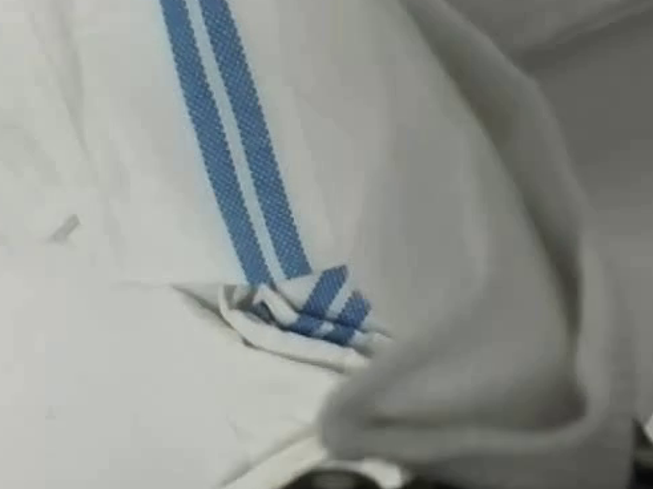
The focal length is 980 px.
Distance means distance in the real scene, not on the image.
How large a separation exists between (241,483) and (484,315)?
1.155ft

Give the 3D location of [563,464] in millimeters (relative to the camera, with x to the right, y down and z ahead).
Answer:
(30, 28, 121)

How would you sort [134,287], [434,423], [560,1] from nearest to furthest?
[434,423]
[560,1]
[134,287]

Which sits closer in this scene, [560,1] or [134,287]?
[560,1]

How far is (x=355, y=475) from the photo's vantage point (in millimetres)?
120

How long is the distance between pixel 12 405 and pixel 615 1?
1.008ft

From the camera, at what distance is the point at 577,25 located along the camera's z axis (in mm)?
352

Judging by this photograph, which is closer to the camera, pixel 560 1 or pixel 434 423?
pixel 434 423

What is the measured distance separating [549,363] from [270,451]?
33.5 cm

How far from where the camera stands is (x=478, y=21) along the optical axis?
347 millimetres

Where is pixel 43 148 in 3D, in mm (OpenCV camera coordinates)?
(-111, -38, 387)

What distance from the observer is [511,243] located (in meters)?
0.133

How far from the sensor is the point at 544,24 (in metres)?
0.347

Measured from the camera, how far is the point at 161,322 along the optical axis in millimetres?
422

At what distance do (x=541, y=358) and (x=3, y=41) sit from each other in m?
0.297

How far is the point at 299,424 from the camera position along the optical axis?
1.442ft

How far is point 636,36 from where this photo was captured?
36.1 cm
